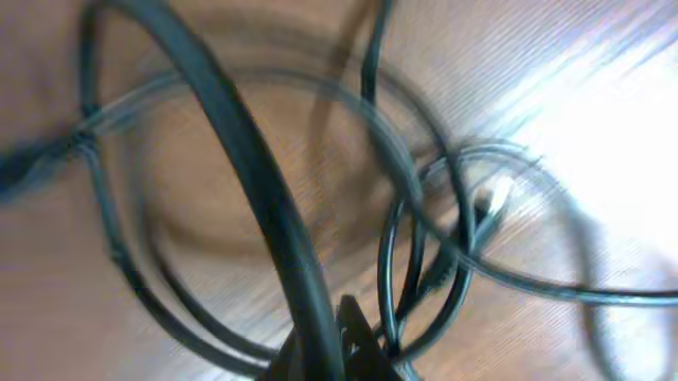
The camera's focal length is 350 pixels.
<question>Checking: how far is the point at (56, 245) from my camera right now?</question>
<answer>0.148 m</answer>
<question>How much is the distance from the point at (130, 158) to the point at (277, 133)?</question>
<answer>0.062 m</answer>
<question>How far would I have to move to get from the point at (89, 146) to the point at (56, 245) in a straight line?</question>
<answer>0.047 m</answer>
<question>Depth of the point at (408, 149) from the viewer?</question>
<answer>0.151 m</answer>
